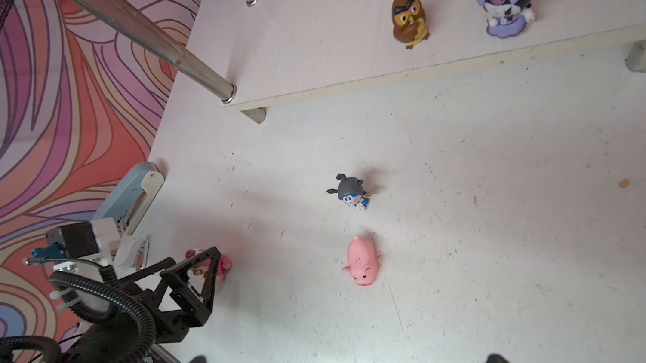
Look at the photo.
If the robot picked up the brown figurine @ (408, 13), which way would it have to carry it in the image to reach the pink pig @ (363, 266), down or up?
Down
To get the grey figurine @ (351, 192) onto the brown figurine @ (408, 13), is the required image direction down or up?
Up
Is the pink pig @ (363, 266) wider than a width of 2 centimetres? (yes/no)
Yes
